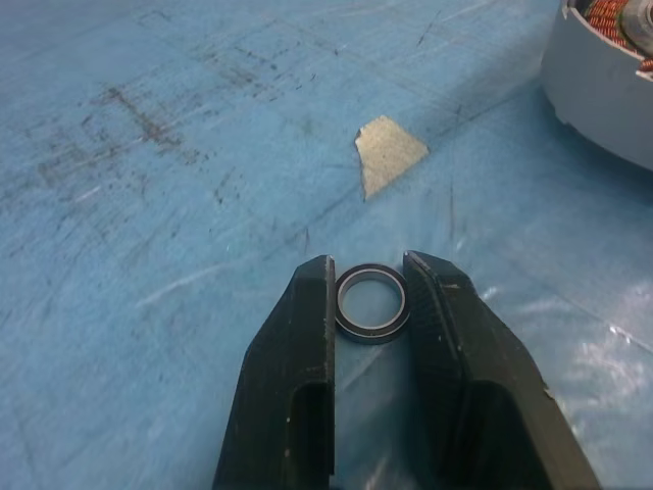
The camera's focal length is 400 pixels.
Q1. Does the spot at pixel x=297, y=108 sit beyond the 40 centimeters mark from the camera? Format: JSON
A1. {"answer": false}

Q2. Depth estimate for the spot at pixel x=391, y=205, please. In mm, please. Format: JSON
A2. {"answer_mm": 119}

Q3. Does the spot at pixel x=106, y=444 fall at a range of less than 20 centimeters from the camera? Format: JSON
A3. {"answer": true}

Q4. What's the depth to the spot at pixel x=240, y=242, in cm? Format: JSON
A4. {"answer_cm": 11.7}

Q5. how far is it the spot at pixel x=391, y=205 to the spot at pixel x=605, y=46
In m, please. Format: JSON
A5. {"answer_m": 0.067}

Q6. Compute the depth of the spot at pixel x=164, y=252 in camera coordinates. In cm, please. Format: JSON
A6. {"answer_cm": 11.8}

